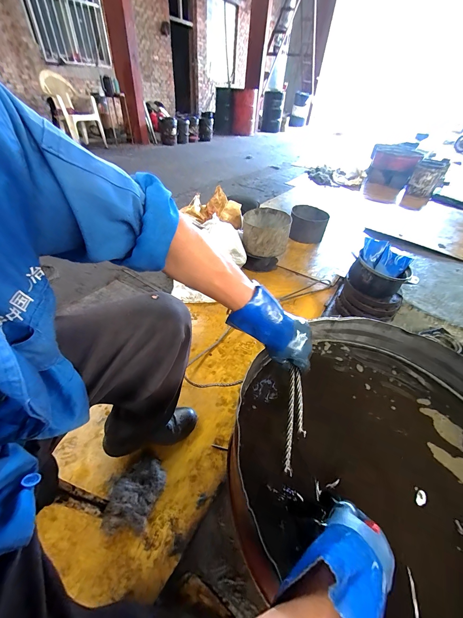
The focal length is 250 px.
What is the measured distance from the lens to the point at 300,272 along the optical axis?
5.171 ft

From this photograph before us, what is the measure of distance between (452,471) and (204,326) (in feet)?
3.00

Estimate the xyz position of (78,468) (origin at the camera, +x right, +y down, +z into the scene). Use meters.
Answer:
(-0.444, 0.460, 0.716)

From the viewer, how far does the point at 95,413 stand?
83.7 cm

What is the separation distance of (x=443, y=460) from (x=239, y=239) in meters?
1.26

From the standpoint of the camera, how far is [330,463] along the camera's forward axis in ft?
1.49

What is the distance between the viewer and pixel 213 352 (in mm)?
1066

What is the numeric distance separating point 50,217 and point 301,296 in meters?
1.31

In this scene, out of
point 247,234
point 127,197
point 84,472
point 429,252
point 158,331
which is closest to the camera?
point 127,197

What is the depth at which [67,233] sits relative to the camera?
0.26 m

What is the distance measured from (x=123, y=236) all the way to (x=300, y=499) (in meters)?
0.49

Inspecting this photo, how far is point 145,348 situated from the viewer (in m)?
0.44

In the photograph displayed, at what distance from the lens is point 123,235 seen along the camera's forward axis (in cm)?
31.0

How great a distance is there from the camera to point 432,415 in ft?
1.74

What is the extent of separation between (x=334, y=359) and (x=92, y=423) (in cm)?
78.7

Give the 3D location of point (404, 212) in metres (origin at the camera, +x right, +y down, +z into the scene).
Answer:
(1.563, -0.872, 2.238)

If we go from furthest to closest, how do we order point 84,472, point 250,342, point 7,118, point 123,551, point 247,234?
point 247,234
point 250,342
point 84,472
point 123,551
point 7,118

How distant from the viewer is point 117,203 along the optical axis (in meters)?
0.28

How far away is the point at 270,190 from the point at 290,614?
291.7 centimetres

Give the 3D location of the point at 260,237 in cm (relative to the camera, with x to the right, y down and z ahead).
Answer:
(16.7, -40.8, 142.2)

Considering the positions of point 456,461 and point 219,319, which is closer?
point 456,461

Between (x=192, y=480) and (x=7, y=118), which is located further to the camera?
(x=192, y=480)

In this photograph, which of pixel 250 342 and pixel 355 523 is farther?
pixel 250 342
